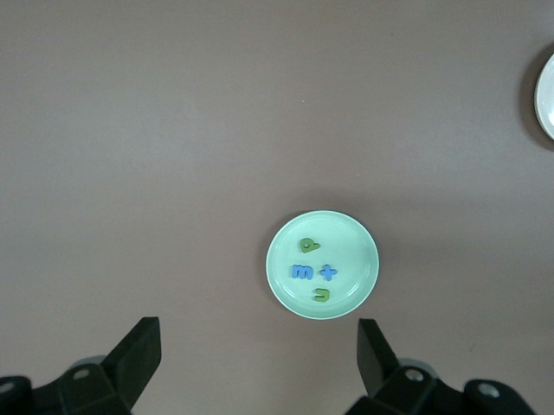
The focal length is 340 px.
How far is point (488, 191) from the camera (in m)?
0.609
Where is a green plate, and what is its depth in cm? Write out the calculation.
Location: (322, 264)
Opposite edges: (266, 265), (378, 265)
Span in pixels = 378 − 266 = 112 px
Actual span ≈ 20.0 cm
Distance = focal length × actual span / span in pixels = 340 × 20.0 / 112 = 60.7 cm
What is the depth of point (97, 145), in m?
0.585
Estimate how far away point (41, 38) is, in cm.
56.0
